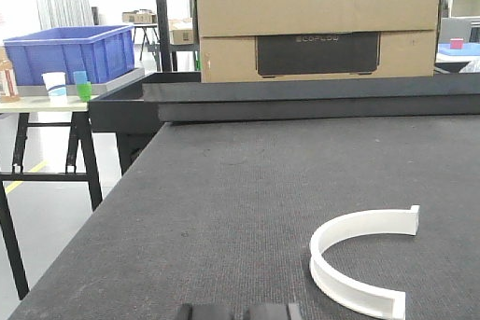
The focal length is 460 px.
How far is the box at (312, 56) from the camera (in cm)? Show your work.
Actual size ≈ 48.0 cm
Edges: (201, 60), (435, 52)
Size in pixels = sqrt((435 - 201)^2 + (60 - 52)^2) = 234 px
Distance from the camera = focal length * actual size / size in pixels = 460 * 48.0 / 234 = 94.4 cm
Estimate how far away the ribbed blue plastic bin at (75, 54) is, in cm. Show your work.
Actual size ≈ 49.4 cm
Edges: (8, 57), (133, 53)
Size in pixels = sqrt((133 - 8)^2 + (57 - 53)^2) = 125 px
Distance from the camera = focal length * actual size / size in pixels = 460 * 49.4 / 125 = 181.8 cm
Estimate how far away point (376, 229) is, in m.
0.48
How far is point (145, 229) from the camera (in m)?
0.53
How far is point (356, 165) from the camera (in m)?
0.69
